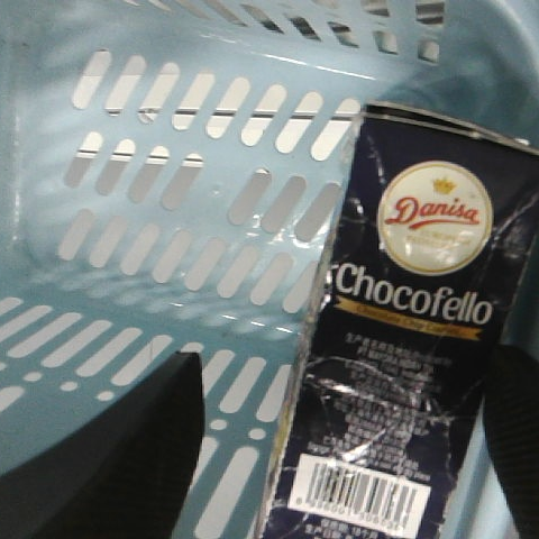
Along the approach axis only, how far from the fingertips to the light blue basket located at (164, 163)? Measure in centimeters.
18.1 cm
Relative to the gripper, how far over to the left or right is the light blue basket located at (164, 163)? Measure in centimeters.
Left by 8.8 cm
